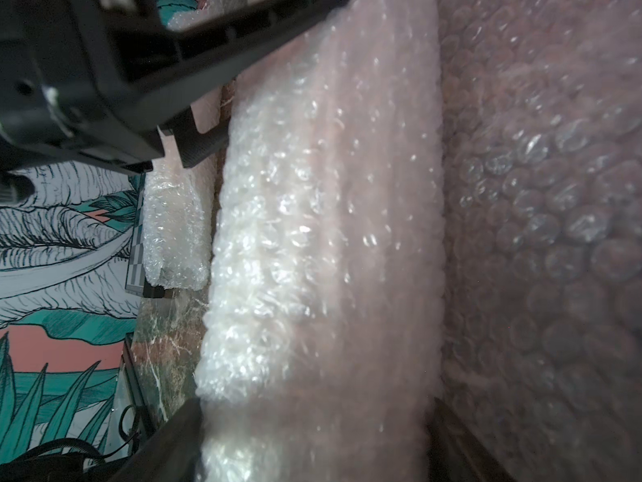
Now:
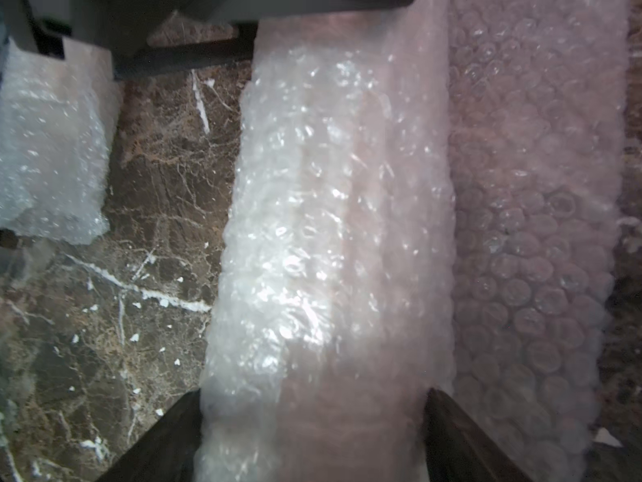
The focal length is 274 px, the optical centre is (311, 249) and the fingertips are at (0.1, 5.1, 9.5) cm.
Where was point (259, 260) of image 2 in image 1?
[229, 273]
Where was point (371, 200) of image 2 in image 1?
[325, 199]
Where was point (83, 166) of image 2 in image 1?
[189, 230]
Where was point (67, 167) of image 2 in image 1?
[181, 233]
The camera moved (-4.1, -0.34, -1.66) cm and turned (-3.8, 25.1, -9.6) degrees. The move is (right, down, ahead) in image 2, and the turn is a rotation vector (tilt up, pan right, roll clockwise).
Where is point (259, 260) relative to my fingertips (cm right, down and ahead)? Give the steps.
Same point in image 1: (229, 273)
Lens distortion: small
With the camera's turn undone = (229, 273) rotated by (3.8, -25.1, 9.6) degrees = (65, 229)
Shift in x = 65 - 259 = -194 px
Pixels from centre = 65 - 311 = -246 px
Depth = (focal length · move right - pixels from centre · move ahead) / shift = (274 · (-4.1) - (-246) · (-1.66)) / (-194) = (-1123.4 - 408.36) / (-194) = -1531.76 / (-194) = 7.9 cm
Right of the camera = (x - centre x) · depth / focal length = (259 - 311) · 7.9 / 274 = -1.5 cm
Down from the camera = (y - centre y) · depth / focal length = (260 - 249) · 7.9 / 274 = 0.3 cm
Offset = (right, down, depth) - fingertips = (-1.5, 0.3, 7.9) - (0.1, 5.1, 9.5) = (-1.6, -4.8, -1.6) cm
Between the fingers? no
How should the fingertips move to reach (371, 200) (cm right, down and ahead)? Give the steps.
Same point in image 1: (325, 199)
Lens distortion: small
With the camera's turn undone = (325, 199) rotated by (3.8, -25.1, 9.6) degrees = (210, 168)
Shift in x = 210 - 371 = -161 px
Pixels from centre = 210 - 311 = -101 px
Depth = (focal length · move right - pixels from centre · move ahead) / shift = (274 · (-4.1) - (-101) · (-1.66)) / (-161) = (-1123.4 - 167.66) / (-161) = -1291.06 / (-161) = 8.0 cm
Right of the camera = (x - centre x) · depth / focal length = (371 - 311) · 8.0 / 274 = 1.8 cm
Down from the camera = (y - centre y) · depth / focal length = (200 - 249) · 8.0 / 274 = -1.4 cm
Offset = (right, down, depth) - fingertips = (1.8, -1.4, 8.0) - (0.1, 5.1, 9.5) = (1.7, -6.5, -1.5) cm
Between the fingers? no
